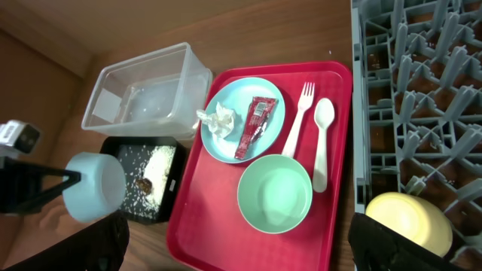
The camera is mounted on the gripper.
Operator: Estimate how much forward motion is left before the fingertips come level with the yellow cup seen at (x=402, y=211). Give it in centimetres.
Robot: 11.5 cm in the pointing direction.
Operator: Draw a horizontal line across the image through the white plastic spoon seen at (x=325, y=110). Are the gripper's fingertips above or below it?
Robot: The gripper's fingertips appear below the white plastic spoon seen at (x=325, y=110) in the image.
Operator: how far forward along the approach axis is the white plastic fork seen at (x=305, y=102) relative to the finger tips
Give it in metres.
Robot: About 0.361 m, forward only.
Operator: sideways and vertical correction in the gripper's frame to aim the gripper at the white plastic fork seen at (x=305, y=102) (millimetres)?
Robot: Move 120 mm right and 60 mm down.
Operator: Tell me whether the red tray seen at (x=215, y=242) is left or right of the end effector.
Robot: Left, judging by the image.
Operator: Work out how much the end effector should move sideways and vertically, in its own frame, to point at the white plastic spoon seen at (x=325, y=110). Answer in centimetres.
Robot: It's 14.8 cm right and 6.5 cm down.
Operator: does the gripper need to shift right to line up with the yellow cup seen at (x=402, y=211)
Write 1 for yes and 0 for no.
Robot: 1
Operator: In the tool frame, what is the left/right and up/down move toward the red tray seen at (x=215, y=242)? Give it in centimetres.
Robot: You'd move 4.4 cm left and 28.5 cm down.
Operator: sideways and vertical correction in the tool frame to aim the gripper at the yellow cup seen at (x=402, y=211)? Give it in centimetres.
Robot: Shift 16.0 cm right and 9.6 cm down.
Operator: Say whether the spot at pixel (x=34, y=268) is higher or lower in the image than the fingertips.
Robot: The spot at pixel (x=34, y=268) is lower in the image.
